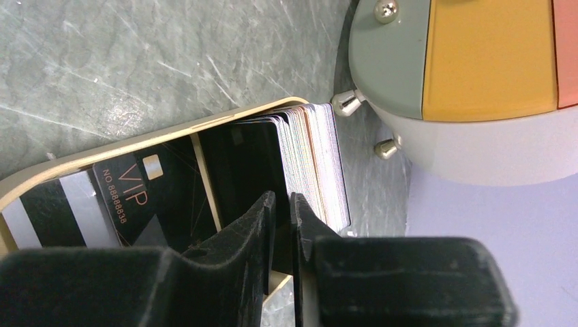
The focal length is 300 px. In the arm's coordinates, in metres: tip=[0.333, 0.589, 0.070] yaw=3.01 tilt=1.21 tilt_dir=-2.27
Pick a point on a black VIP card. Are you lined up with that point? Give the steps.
Black VIP card: pixel (149, 180)
Where the gripper would land if lowered straight down: (236, 196)
Gap right in the image: about -0.043 m
Gap up in the image: about 0.009 m
Image right, in the arm's axes = (cos(yaw), sin(yaw)) = (cos(3.01), sin(3.01)) = (-0.991, 0.131)
Image up, in the arm's axes = (-sin(yaw), cos(yaw)) = (-0.131, -0.991)
Move = gap right * image right + gap up * image up = -0.043 * (-0.991, 0.131) + 0.009 * (-0.131, -0.991) = (0.041, -0.015) m
New position = tip + move = (0.333, 0.589) + (0.041, -0.015) = (0.374, 0.574) m
Distance to move = sqrt(0.041^2 + (-0.015)^2) = 0.044 m
Lined up (within 0.02 m)? 0.044 >= 0.02, so no
